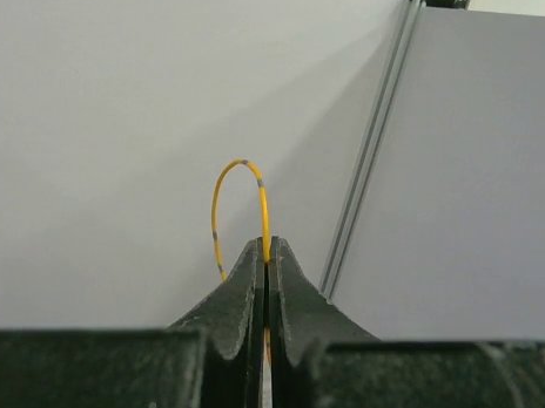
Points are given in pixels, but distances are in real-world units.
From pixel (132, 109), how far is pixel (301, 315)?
Approximately 61.0 cm.

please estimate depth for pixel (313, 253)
Approximately 98.6 cm.

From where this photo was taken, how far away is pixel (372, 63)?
Approximately 89.8 cm.

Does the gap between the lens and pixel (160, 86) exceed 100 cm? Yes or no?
No.

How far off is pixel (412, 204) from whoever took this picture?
Approximately 89.0 cm.

